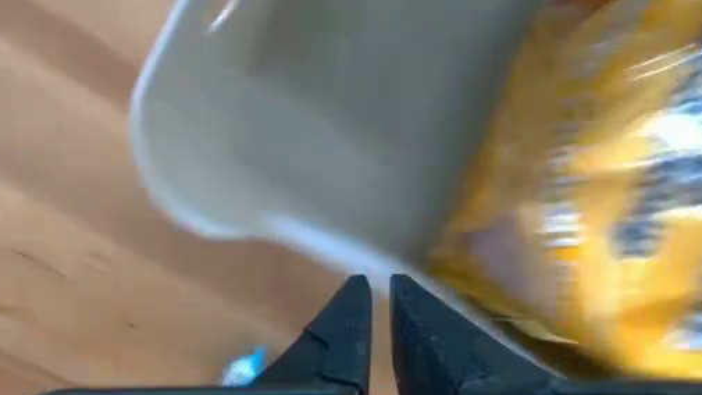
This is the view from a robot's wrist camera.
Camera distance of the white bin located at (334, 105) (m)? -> It's 0.171 m away.
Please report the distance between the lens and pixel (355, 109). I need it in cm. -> 17.2 cm or so.
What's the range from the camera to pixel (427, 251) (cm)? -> Approximately 18.5 cm.
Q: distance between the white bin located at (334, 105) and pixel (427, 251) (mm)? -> My estimate is 69 mm.
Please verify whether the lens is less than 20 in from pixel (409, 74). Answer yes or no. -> yes
